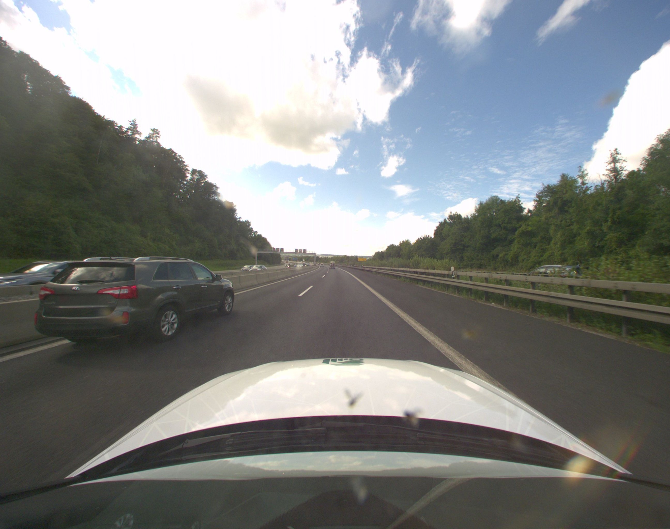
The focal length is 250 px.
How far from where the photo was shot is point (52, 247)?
3647 cm

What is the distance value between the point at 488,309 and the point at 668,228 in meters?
23.8

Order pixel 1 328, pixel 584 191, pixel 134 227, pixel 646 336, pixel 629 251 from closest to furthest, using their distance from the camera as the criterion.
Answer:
pixel 1 328 → pixel 646 336 → pixel 629 251 → pixel 584 191 → pixel 134 227

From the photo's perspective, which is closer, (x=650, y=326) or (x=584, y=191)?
(x=650, y=326)

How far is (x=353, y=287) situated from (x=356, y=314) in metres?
8.72

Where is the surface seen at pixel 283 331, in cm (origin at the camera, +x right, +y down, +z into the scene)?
(-129, 155, 576)

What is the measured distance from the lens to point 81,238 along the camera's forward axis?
138 ft

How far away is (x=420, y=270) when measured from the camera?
19.2 meters

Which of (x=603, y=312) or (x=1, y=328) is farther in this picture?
(x=603, y=312)

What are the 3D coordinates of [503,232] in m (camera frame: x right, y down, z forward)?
(27.05, -5.00, 41.33)

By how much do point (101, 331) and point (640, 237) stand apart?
35291 millimetres

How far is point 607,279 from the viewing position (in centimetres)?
635

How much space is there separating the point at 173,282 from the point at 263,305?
4215 mm

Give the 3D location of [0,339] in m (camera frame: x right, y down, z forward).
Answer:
(-3.55, 0.79, 2.62)

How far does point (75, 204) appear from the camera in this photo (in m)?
42.9

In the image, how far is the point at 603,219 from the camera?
25.2 meters

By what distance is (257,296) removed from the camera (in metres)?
12.4

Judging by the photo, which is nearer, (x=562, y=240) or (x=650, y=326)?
(x=650, y=326)

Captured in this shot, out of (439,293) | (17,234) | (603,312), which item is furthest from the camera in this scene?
(17,234)

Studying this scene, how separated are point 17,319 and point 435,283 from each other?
17.6 meters

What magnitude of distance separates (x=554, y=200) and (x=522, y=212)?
8710mm

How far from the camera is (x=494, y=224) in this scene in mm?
42972

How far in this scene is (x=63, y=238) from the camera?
37322mm
